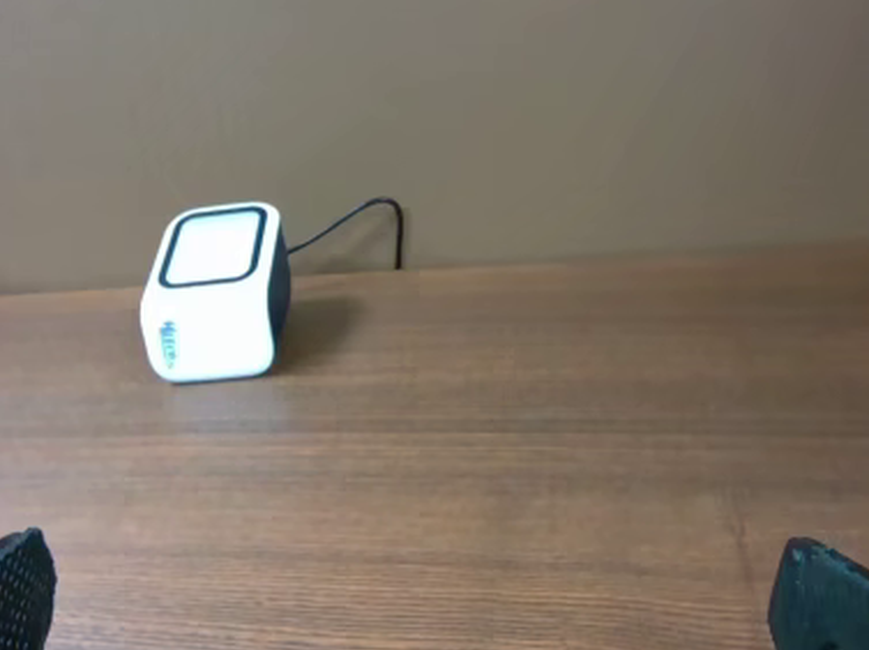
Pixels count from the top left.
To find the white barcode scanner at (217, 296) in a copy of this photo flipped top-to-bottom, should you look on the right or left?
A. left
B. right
A
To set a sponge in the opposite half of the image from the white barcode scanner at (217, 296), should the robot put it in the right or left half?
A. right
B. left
A
